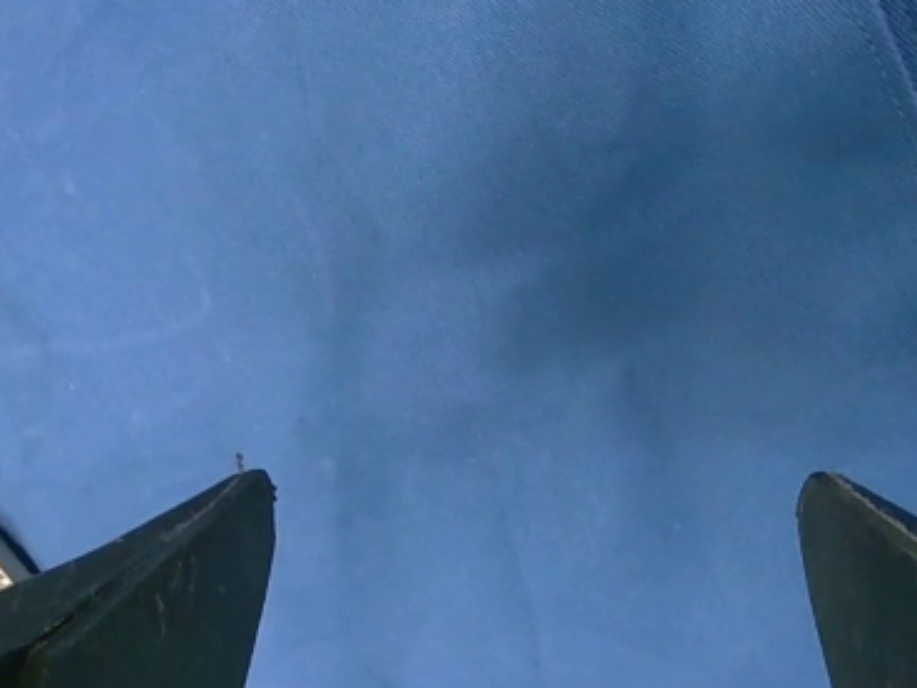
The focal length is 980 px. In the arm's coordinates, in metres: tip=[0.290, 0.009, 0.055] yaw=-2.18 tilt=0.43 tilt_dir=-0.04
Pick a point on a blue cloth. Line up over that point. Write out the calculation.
Blue cloth: pixel (483, 152)
Spot straight below the gripper: (592, 366)
Gap right in the image ≈ -0.019 m
Gap up in the image ≈ 0.040 m
Image right, in the arm's axes = (cos(yaw), sin(yaw)) = (cos(-2.18), sin(-2.18)) = (-0.572, -0.820)
Image up, in the arm's axes = (-sin(yaw), cos(yaw)) = (0.820, -0.572)
Move = gap right · image right + gap up · image up = -0.019 · (-0.572, -0.820) + 0.040 · (0.820, -0.572) = (0.044, -0.007) m
Goal = tip + move = (0.290, 0.009) + (0.044, -0.007) = (0.334, 0.002) m
Distance to move = √(0.044² + (-0.007)²) = 0.045 m
Lined up before the move (within 0.02 m)? 0.045 ≥ 0.02, so no
